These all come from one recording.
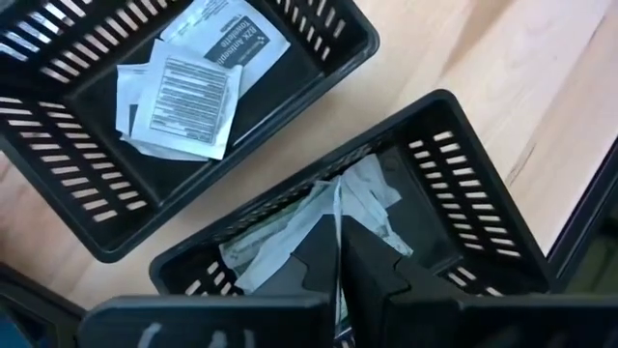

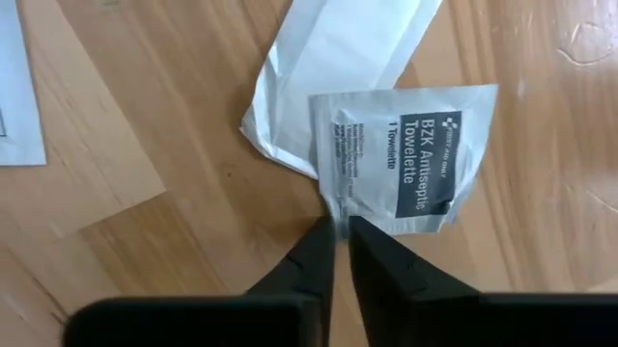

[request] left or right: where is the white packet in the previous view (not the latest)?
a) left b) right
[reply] a
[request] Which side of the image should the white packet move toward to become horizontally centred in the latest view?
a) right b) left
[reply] b
